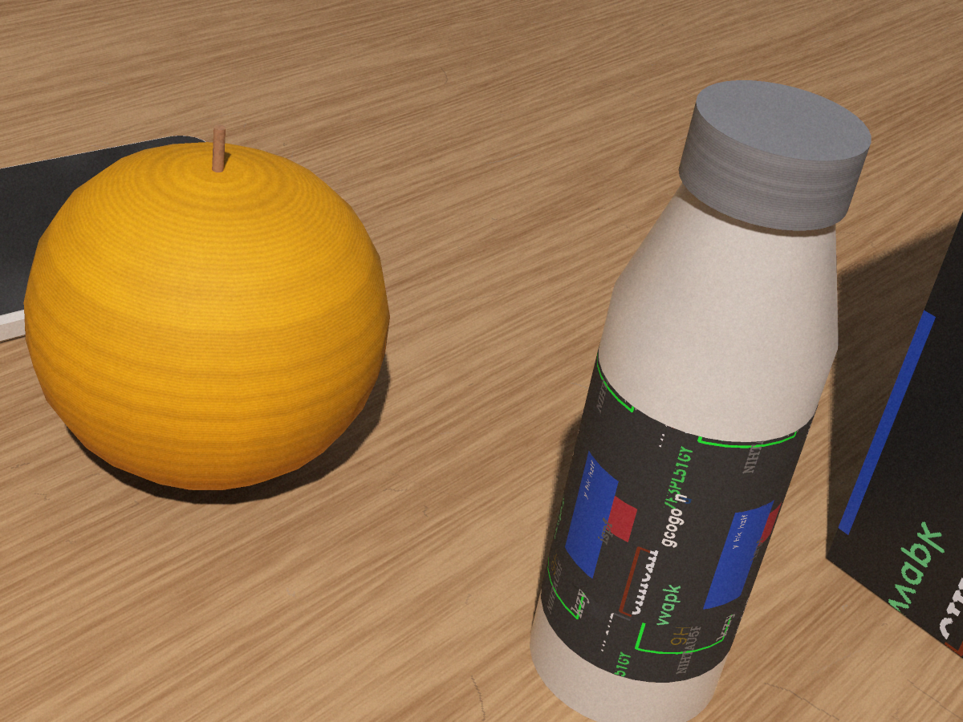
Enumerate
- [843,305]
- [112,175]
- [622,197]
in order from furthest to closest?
[622,197]
[843,305]
[112,175]

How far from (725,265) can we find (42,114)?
0.31m

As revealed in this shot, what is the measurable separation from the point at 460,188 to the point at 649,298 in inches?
9.42

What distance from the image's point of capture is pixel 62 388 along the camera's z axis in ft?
0.99

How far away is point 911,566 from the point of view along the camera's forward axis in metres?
0.33

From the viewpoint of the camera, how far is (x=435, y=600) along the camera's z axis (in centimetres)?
31.7

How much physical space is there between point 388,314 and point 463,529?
0.181 ft

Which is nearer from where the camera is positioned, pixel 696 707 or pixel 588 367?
pixel 696 707

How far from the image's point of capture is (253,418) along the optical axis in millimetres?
297

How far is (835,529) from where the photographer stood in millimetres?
358

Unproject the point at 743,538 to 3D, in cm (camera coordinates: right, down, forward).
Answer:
(5.0, 3.4, 26.7)

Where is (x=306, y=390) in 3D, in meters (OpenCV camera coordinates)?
(-0.038, 0.006, 0.300)

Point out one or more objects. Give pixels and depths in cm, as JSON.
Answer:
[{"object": "bottle", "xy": [699, 407], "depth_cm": 24.6}]

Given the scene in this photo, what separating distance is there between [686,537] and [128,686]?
116mm

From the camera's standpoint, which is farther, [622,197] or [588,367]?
[622,197]

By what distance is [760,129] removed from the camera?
0.761ft

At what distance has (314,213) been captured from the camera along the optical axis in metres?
0.31

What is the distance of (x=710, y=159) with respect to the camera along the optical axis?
9.14 inches
